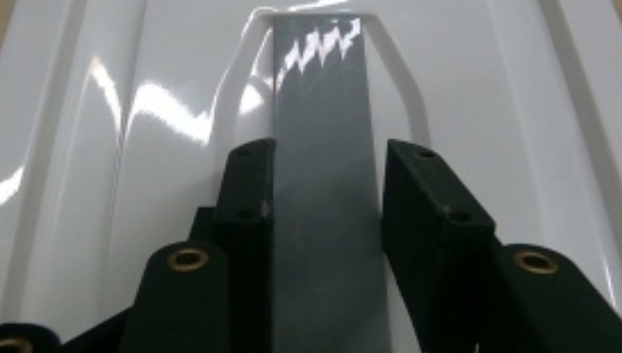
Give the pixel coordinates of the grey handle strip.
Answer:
(322, 217)

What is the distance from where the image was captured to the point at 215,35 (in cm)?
14.4

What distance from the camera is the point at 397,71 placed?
0.14 metres

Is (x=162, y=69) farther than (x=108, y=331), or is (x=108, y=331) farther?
(x=162, y=69)

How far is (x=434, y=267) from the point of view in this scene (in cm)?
7.9

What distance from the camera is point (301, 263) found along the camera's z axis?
100 millimetres

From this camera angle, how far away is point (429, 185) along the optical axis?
84 millimetres

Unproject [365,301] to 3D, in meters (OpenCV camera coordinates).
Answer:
(0.011, 0.024, 0.099)

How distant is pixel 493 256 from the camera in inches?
2.85

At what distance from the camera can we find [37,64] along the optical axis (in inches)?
4.67

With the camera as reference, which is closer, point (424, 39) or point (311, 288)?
point (311, 288)

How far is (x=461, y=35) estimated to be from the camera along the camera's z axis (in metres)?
0.15

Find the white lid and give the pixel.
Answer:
(87, 103)

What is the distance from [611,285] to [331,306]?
5.8 cm

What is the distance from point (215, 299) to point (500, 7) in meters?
0.14

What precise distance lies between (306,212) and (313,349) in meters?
0.03

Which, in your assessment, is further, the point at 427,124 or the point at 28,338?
the point at 427,124

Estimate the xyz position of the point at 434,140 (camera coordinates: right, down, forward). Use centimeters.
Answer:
(3.1, -0.9, 12.5)
